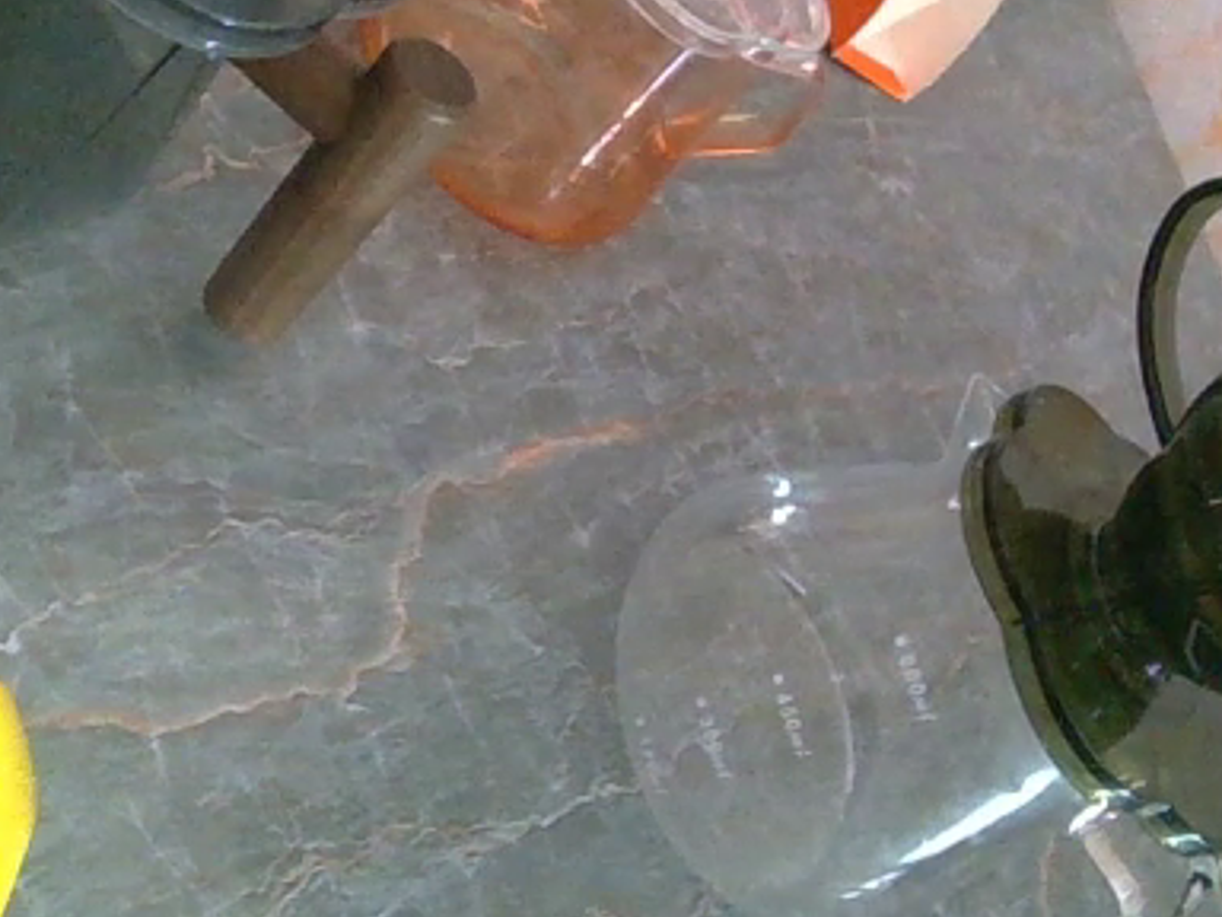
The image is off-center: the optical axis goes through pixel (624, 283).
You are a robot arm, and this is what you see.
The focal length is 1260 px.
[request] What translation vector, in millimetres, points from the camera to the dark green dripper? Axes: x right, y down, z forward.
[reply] (99, 55, 229)
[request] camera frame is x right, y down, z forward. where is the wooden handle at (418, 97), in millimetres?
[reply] (-36, -32, 218)
